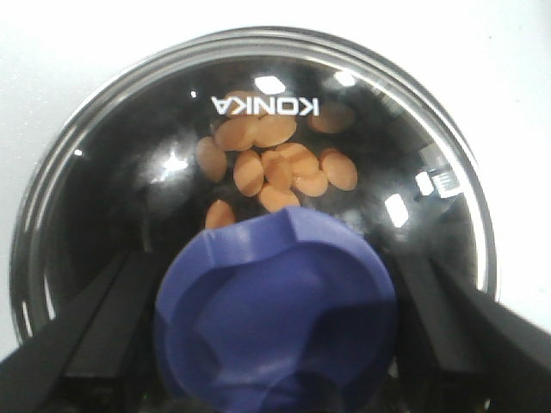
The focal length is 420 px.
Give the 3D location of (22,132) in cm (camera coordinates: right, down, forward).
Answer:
(-14.5, -3.1, 24.4)

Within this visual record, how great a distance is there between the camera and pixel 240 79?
0.213 m

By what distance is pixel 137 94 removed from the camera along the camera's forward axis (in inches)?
6.27

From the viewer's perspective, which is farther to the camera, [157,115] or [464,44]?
[464,44]

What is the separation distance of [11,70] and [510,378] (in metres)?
0.273

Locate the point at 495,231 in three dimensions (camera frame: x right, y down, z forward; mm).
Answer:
(80, 16, 156)

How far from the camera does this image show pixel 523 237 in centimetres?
24.5

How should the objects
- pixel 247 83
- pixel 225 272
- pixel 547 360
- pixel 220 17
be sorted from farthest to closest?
pixel 220 17
pixel 247 83
pixel 225 272
pixel 547 360

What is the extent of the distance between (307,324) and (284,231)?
0.023m

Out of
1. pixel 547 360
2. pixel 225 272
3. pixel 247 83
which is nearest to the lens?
pixel 547 360

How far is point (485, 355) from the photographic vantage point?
0.272 feet

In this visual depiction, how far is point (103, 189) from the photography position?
192 mm

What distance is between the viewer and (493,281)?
0.516 feet

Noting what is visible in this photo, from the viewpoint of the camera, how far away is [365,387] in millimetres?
97

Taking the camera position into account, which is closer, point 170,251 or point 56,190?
point 56,190

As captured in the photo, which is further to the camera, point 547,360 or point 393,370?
point 393,370

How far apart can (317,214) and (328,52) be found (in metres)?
0.081

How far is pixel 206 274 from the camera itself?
0.091 m

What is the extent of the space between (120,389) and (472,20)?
0.247 m

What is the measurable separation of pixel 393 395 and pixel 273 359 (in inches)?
1.09

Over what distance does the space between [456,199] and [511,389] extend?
9.7cm

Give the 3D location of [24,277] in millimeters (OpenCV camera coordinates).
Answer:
(-91, 32, 153)

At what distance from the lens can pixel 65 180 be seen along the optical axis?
15.8 cm
